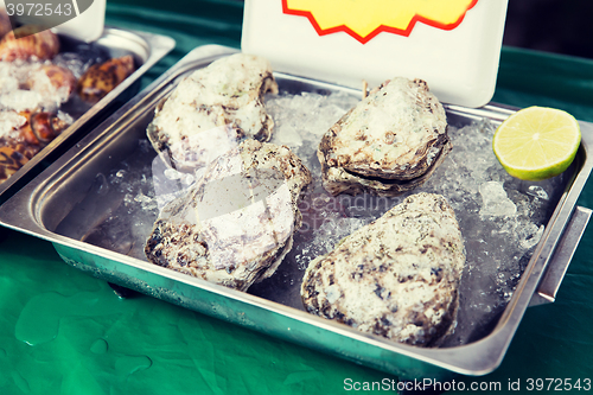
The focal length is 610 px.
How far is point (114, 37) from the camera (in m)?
0.55
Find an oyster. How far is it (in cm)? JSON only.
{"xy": [234, 217], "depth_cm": 36.0}
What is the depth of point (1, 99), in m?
0.49
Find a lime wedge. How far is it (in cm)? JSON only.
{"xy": [536, 142], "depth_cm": 40.9}
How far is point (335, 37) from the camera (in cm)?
47.2
